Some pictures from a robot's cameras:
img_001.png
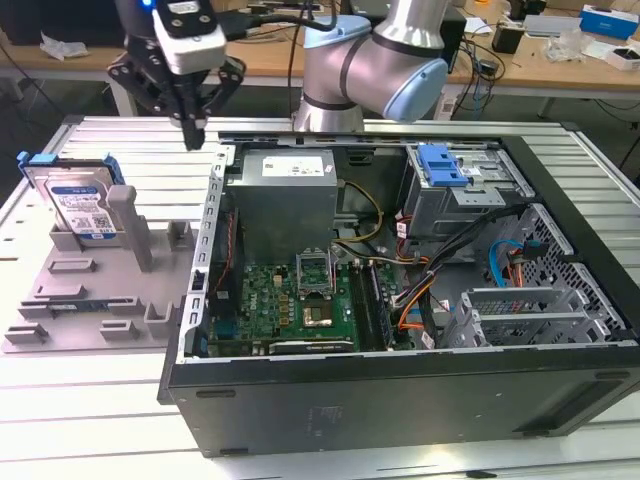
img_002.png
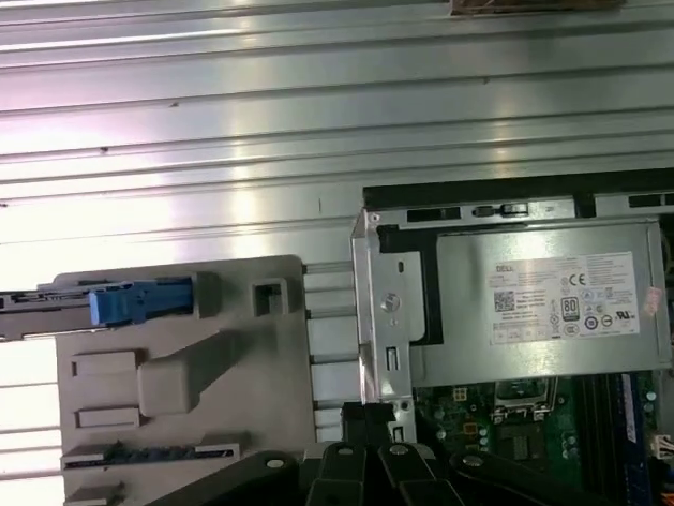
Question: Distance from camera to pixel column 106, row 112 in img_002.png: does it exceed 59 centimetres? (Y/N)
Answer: N

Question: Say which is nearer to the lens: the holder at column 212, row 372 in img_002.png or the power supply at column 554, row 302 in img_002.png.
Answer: power supply

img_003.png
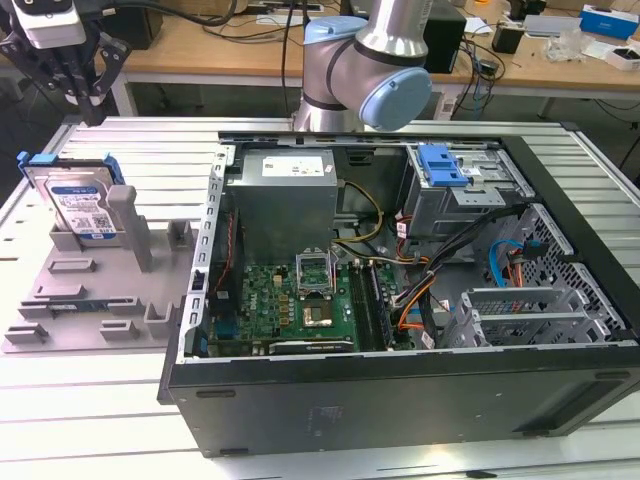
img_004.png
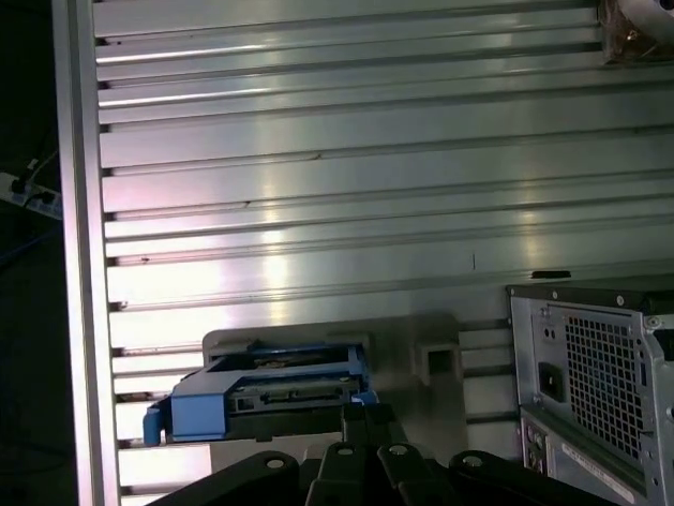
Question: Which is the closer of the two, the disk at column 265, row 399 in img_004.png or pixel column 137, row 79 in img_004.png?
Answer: disk at column 265, row 399 in img_004.png

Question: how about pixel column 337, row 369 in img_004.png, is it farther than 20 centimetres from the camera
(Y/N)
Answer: Y

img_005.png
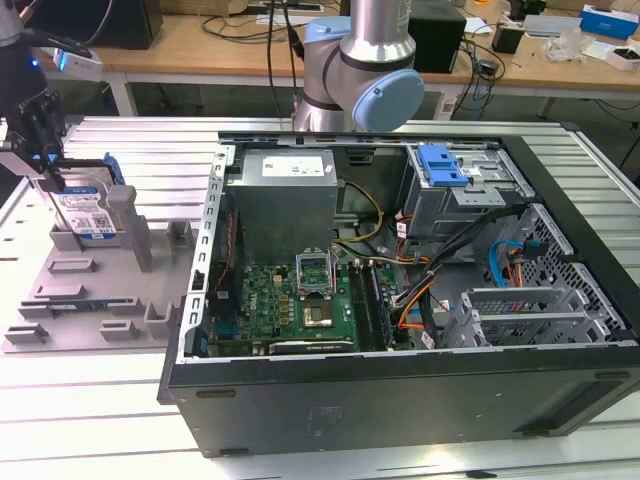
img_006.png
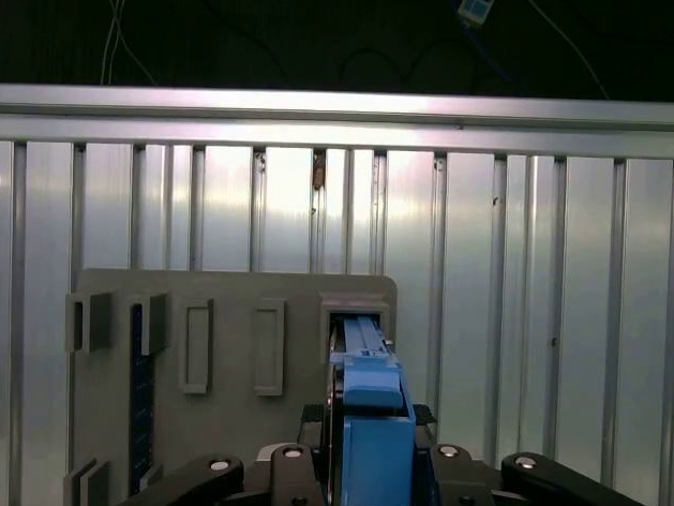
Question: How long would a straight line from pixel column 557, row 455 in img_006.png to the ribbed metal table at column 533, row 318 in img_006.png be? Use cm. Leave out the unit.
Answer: 9.3

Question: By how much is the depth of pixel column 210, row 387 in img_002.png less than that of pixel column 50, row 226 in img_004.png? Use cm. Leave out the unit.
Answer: 84.6

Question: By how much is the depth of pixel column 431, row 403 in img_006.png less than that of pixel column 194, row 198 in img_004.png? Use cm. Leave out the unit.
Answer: 9.6

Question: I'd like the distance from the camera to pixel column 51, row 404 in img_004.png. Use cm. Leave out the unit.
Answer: 118.4

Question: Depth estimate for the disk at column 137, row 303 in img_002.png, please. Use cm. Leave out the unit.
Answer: 24.2

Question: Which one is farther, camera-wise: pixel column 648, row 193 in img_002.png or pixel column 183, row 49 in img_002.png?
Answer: pixel column 183, row 49 in img_002.png

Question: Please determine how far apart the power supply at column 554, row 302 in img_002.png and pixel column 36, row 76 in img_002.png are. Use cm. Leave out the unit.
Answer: 46.2

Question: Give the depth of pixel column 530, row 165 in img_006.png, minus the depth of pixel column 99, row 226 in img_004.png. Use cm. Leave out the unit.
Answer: -9.1

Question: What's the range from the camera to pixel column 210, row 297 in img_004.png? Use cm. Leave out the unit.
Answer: 37.2

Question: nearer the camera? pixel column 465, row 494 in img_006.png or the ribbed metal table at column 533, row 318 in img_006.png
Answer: pixel column 465, row 494 in img_006.png

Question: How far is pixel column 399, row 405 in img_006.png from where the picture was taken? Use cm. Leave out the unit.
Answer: 12.5

